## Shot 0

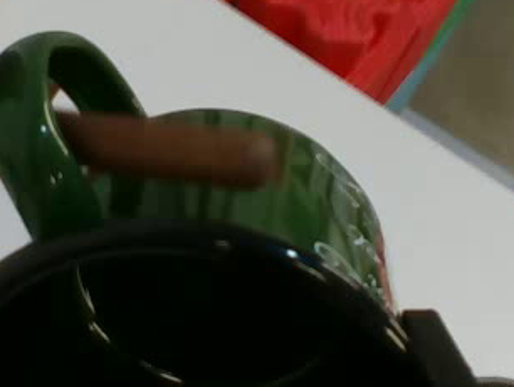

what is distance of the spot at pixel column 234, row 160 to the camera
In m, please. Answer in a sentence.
The camera is separated from the spot at pixel column 234, row 160 by 0.162 m.
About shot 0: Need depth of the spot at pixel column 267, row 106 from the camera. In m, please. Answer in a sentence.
The spot at pixel column 267, row 106 has a depth from the camera of 0.632 m.
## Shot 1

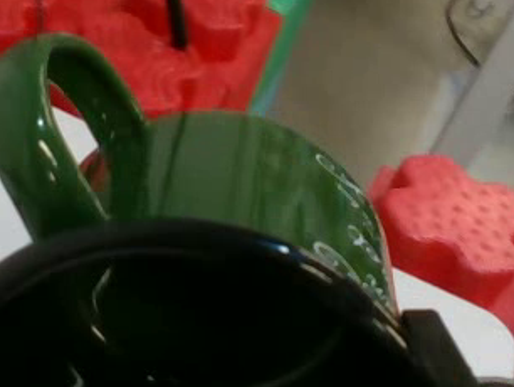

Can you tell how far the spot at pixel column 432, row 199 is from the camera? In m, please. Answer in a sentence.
Relative to the camera, the spot at pixel column 432, row 199 sits at a depth of 0.826 m.
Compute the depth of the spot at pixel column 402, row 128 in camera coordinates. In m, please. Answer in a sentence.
The distance between the lens and the spot at pixel column 402, row 128 is 1.837 m.
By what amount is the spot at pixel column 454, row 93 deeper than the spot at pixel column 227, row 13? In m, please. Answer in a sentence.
With the spot at pixel column 227, row 13 set to zero depth, the spot at pixel column 454, row 93 sits at 1.019 m.
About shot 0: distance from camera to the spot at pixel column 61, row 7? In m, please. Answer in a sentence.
The spot at pixel column 61, row 7 is at a depth of 0.626 m.
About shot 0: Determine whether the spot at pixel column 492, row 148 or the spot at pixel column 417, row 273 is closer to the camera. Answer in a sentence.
The spot at pixel column 492, row 148 and the spot at pixel column 417, row 273 differ in depth, and the closer of them is the spot at pixel column 417, row 273.
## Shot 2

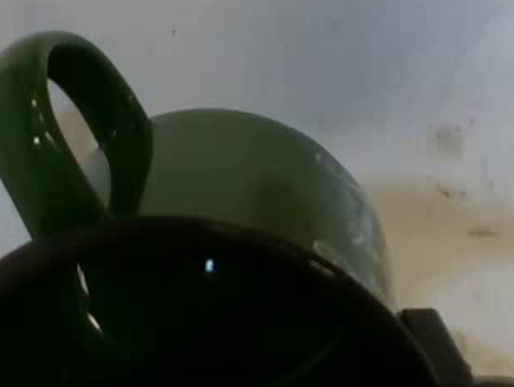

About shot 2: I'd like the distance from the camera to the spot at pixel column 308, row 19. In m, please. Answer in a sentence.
The spot at pixel column 308, row 19 has a depth from the camera of 0.272 m.
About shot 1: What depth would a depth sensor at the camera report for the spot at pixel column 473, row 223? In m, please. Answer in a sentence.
The range from the camera to the spot at pixel column 473, row 223 is 0.822 m.
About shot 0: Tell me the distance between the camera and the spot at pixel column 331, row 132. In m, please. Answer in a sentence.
The depth of the spot at pixel column 331, row 132 is 0.638 m.
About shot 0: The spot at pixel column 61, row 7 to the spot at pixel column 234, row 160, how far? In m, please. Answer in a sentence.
The Euclidean distance from the spot at pixel column 61, row 7 to the spot at pixel column 234, row 160 measures 0.491 m.
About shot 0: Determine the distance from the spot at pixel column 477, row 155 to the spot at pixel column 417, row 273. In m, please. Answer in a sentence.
The distance from the spot at pixel column 477, row 155 to the spot at pixel column 417, row 273 is 1.052 m.
